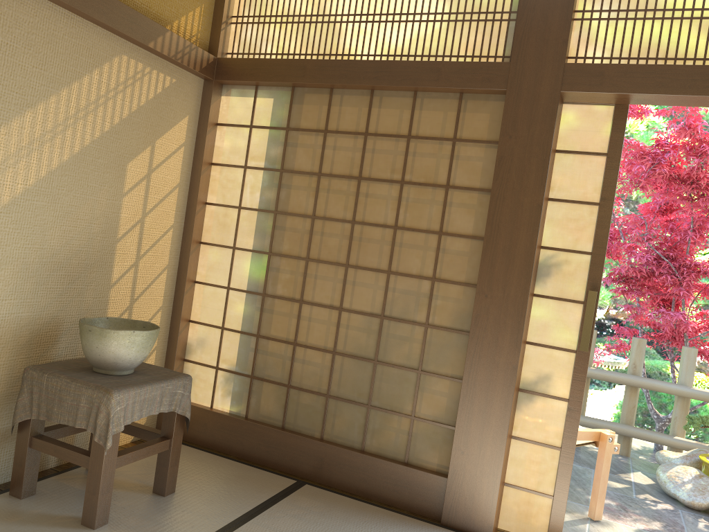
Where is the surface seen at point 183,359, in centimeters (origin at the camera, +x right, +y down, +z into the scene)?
(-108, 59, 388)

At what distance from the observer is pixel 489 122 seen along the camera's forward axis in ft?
10.5

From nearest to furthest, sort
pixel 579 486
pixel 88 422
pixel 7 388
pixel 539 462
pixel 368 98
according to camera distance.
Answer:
pixel 88 422 < pixel 7 388 < pixel 539 462 < pixel 368 98 < pixel 579 486

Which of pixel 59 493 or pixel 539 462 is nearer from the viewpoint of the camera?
pixel 59 493

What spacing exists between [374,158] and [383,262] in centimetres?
59

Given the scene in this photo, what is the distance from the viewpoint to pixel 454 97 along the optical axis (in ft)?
10.7

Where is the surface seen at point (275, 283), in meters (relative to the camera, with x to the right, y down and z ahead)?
(-0.47, 0.11, 3.66)

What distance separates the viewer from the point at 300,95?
363 centimetres

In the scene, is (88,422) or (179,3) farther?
(179,3)

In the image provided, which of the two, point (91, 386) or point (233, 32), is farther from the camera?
point (233, 32)

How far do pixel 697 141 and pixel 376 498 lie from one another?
3785 millimetres

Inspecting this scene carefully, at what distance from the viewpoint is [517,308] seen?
9.90 feet

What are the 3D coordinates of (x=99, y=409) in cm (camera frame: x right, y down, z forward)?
(-106, 60, 255)

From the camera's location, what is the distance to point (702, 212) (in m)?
5.53

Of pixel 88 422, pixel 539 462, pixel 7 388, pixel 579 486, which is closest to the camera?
pixel 88 422

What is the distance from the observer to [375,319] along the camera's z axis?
340cm

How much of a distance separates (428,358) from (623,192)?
3.01m

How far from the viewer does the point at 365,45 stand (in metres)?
3.48

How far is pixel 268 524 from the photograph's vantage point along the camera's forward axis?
112 inches

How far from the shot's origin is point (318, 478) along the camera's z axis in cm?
345

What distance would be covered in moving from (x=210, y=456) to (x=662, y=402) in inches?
280

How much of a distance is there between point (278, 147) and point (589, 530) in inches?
115

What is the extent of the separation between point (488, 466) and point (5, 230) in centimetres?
251
